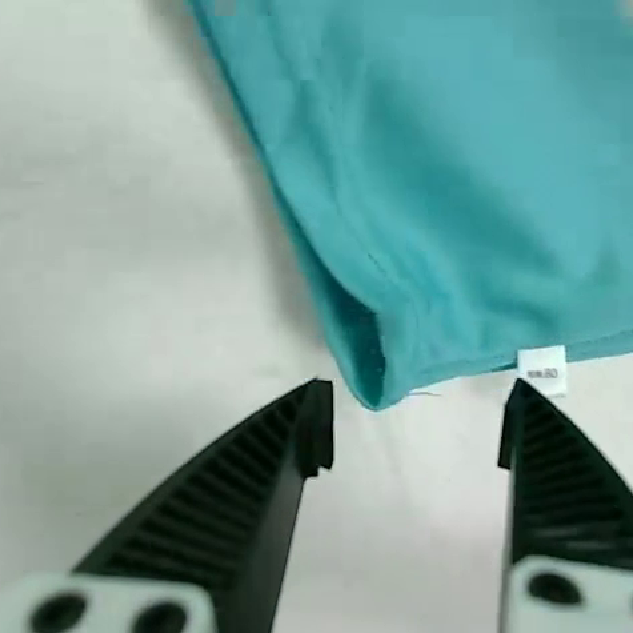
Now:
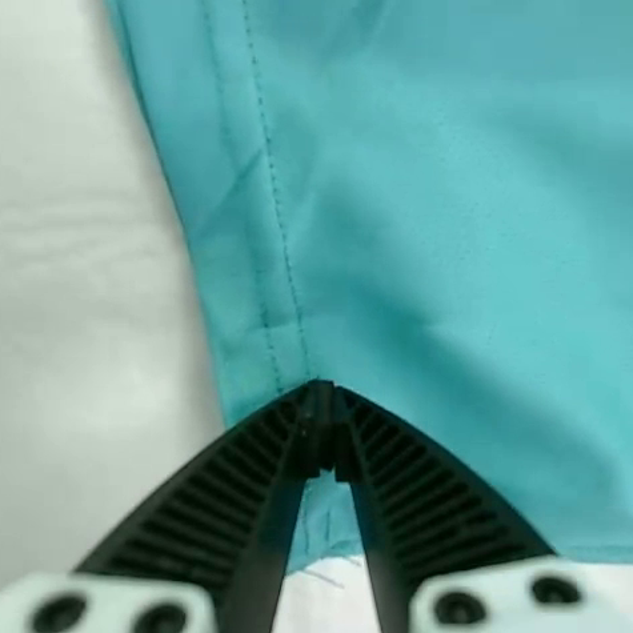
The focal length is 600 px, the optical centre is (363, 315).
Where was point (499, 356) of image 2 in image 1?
[487, 189]
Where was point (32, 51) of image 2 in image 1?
[74, 16]
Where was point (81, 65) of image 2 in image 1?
[114, 20]
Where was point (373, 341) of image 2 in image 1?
[386, 199]
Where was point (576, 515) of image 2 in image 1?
[573, 307]
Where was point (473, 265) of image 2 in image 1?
[453, 118]
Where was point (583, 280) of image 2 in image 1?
[543, 112]
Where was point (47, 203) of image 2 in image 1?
[110, 139]
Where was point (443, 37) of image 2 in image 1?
out of view
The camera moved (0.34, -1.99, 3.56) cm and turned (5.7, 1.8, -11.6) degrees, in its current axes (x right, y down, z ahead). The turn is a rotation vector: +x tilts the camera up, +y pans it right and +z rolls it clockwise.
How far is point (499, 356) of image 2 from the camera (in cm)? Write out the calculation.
Match in image 1: (487, 189)
Lens distortion: small
With the camera's turn undone = (487, 189) rotated by (-5.7, -1.8, 11.6) degrees = (482, 275)
Shift in y = 275 - 356 = -81 px
Pixels from centre = 275 - 315 = -40 px
Depth = (focal length * move down - pixels from centre * move ahead) / shift = (600 * (-1.99) - (-40) * 3.56) / (-81) = (-1194 - (-142.4)) / (-81) = -1051.6 / (-81) = 13.0 cm
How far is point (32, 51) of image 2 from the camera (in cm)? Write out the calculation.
Match in image 1: (74, 16)
Lens distortion: small
With the camera's turn undone = (74, 16) rotated by (-5.7, -1.8, 11.6) degrees = (123, 32)
Shift in x = 123 - 32 = 91 px
Pixels from centre = 123 - 363 = -240 px
Depth = (focal length * move right - pixels from centre * move ahead) / shift = (600 * 0.34 - (-240) * 3.56) / 91 = (204 - (-854.4)) / 91 = 1058.4 / 91 = 11.6 cm
